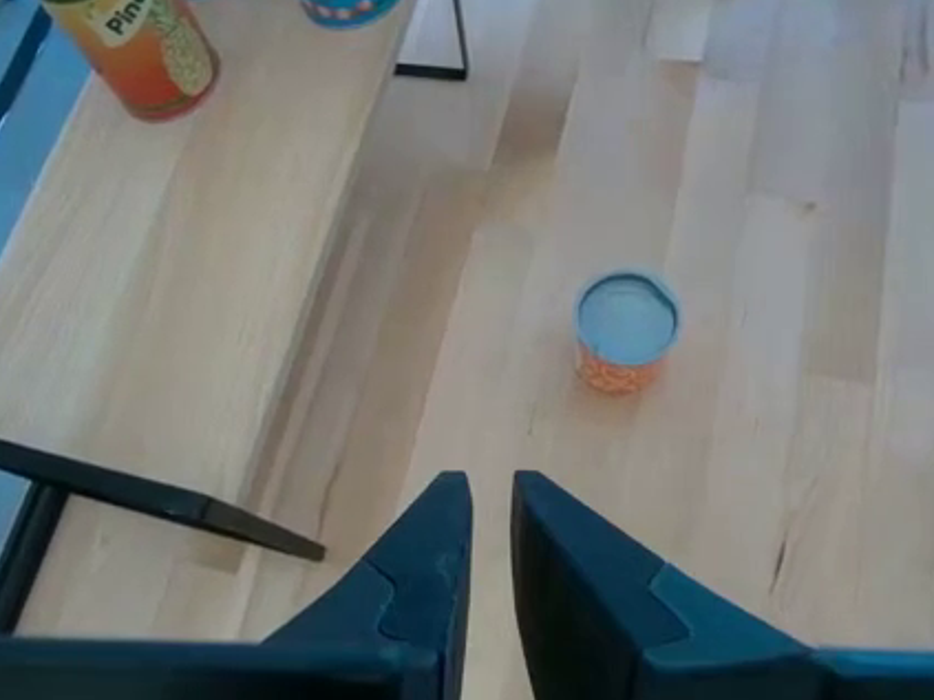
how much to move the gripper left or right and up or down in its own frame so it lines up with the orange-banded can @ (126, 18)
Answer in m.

Move 0.162 m to the left and 0.106 m up.

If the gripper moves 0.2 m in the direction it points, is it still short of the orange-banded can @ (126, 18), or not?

yes

